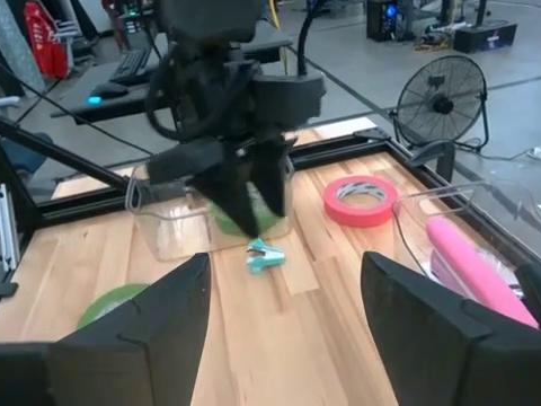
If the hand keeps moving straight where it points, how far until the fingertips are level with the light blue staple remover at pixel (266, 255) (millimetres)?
379
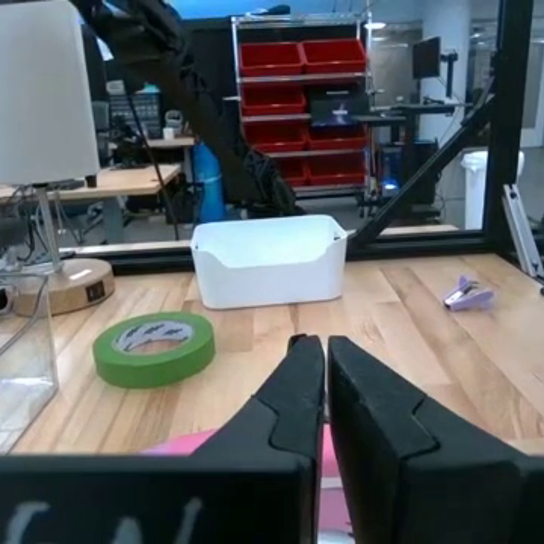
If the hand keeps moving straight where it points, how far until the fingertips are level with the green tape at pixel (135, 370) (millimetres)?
296
